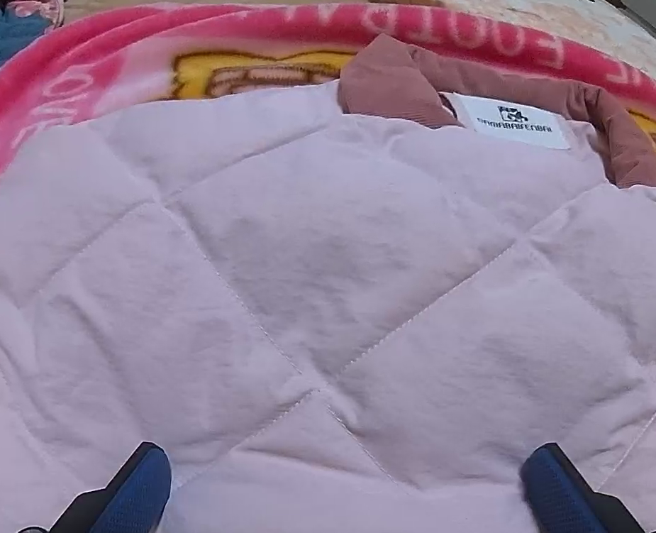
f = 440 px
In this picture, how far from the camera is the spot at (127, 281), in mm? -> From the viewpoint of this photo, the spot at (127, 281) is 110 mm away.
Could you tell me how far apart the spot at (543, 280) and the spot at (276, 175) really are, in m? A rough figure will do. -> The distance of the spot at (543, 280) from the spot at (276, 175) is about 0.08 m.
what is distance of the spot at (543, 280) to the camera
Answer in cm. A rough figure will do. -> Seen from the camera, the spot at (543, 280) lies at a depth of 12 cm.
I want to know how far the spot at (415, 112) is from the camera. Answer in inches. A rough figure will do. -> From where the picture was taken, the spot at (415, 112) is about 8 in away.
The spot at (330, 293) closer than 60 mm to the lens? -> no
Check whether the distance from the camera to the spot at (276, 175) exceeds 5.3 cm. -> yes
